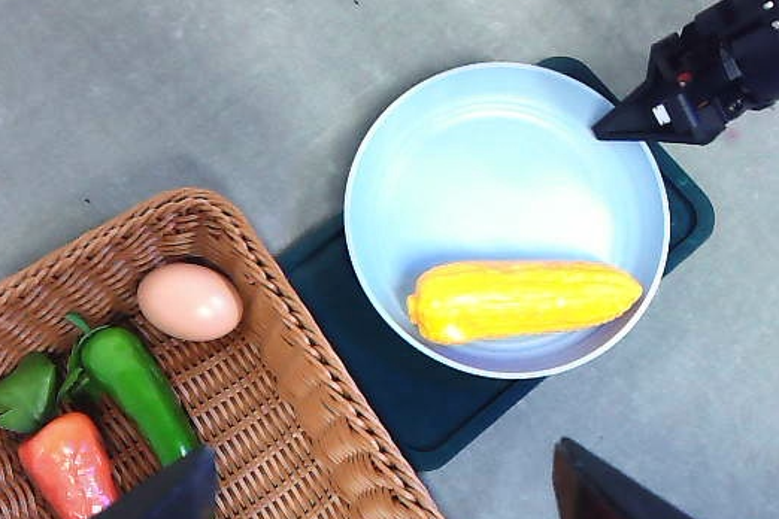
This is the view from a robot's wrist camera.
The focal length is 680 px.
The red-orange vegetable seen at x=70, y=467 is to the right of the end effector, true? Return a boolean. False
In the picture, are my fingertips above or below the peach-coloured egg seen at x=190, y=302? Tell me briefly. In the picture, the fingertips are below the peach-coloured egg seen at x=190, y=302.
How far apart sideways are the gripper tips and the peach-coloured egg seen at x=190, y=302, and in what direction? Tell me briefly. About 111 millimeters left, I think.
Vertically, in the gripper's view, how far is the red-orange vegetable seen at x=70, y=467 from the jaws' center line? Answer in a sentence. Go 138 millimeters down.
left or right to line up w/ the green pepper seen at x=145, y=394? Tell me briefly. Going by the photo, left.
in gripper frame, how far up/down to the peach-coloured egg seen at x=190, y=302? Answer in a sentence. It's 64 millimeters down in the gripper's frame.
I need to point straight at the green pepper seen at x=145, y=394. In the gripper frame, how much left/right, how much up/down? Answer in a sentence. The gripper should go 134 millimeters left and 110 millimeters down.
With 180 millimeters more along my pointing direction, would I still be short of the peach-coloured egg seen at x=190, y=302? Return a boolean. True
